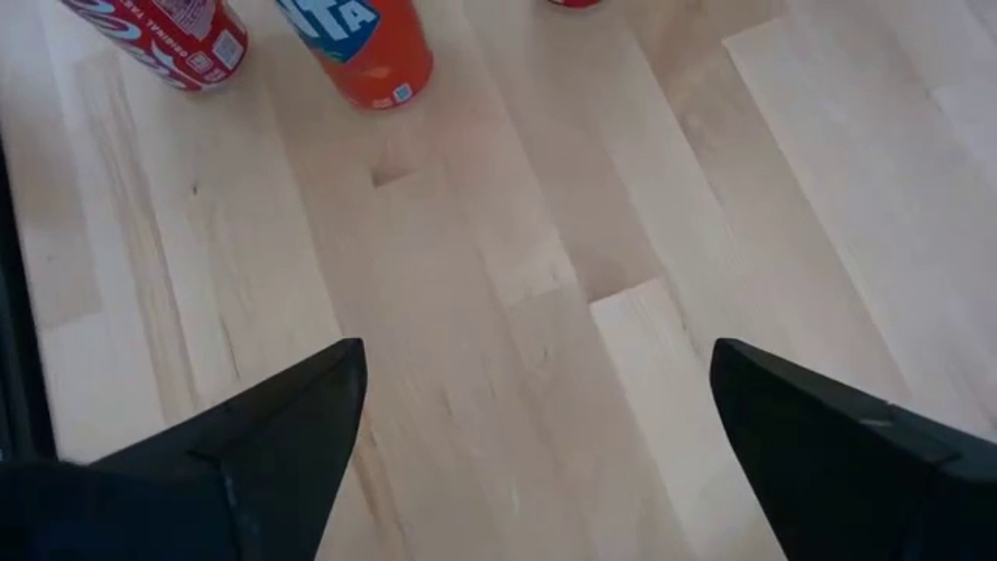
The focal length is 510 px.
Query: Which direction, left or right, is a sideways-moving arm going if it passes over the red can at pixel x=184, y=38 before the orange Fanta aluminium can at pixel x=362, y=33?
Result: Right
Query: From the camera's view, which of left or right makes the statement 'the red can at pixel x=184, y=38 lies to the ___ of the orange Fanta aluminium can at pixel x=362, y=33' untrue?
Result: Right
